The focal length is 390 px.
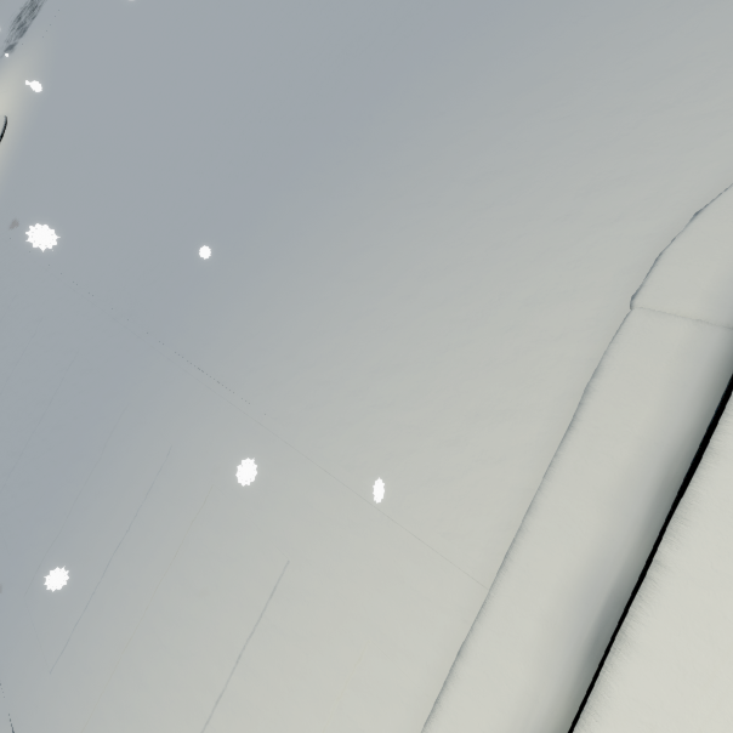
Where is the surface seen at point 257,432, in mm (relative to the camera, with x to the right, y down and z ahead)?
(-727, 444, 2584)

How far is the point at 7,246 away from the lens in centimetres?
678

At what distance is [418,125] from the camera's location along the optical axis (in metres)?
2.72

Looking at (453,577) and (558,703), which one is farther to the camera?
(453,577)

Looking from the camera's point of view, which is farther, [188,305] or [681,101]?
[188,305]

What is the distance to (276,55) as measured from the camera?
4056mm

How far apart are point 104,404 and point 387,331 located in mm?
2915

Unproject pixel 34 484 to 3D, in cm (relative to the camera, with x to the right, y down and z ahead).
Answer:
(-329, 117, 379)

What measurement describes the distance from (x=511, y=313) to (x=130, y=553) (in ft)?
10.1

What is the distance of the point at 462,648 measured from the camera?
5.19 ft

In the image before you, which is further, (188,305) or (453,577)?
(188,305)

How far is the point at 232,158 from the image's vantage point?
3.84 metres

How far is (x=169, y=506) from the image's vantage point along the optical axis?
2.76 metres

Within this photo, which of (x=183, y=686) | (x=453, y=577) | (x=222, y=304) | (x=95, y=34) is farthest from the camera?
(x=95, y=34)

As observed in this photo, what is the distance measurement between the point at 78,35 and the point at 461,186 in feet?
40.2

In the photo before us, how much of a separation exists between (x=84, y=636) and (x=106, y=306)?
309cm

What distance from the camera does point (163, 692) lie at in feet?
7.52

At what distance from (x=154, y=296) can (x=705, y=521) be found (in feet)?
13.8

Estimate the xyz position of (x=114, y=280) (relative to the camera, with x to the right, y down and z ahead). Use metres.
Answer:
(-2.81, -0.95, 4.31)

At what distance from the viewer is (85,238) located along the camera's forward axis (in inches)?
201

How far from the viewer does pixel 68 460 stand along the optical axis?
3616 millimetres

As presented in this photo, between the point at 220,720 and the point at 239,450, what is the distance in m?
1.44

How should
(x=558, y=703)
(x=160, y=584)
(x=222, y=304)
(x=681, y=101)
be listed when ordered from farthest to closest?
(x=222, y=304) > (x=160, y=584) > (x=681, y=101) > (x=558, y=703)
